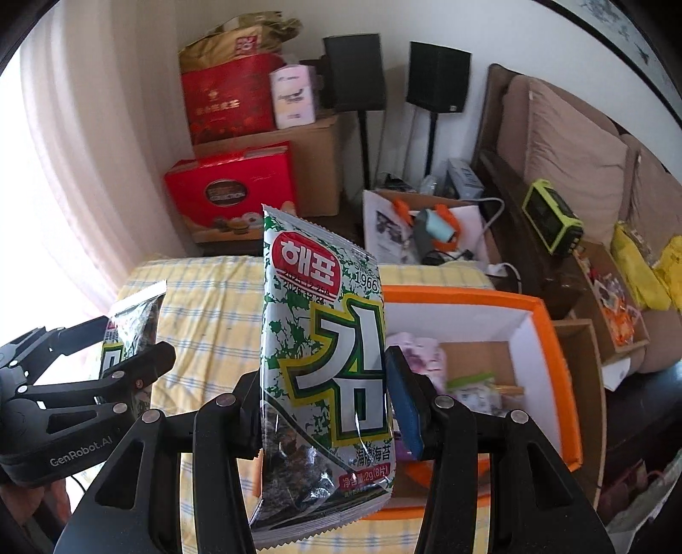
(1) Distance to pixel x=469, y=95 exceeds distance to pixel x=418, y=406 by how much?
Solution: Pixel x=469, y=95 sits 0.602 m further back.
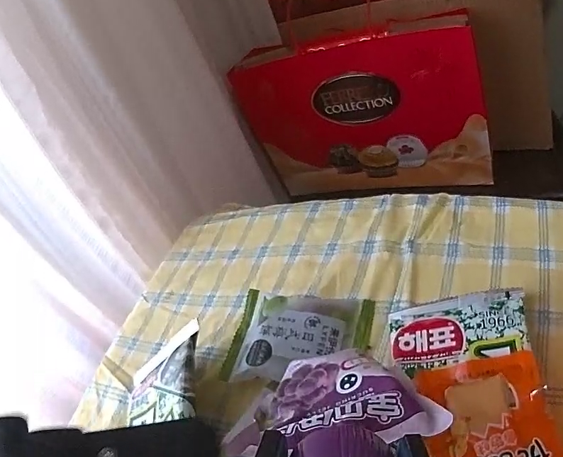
(2) Distance to pixel x=52, y=338 exceeds distance to pixel x=557, y=391 by how much?
Solution: Pixel x=52, y=338 sits 0.287 m further back.
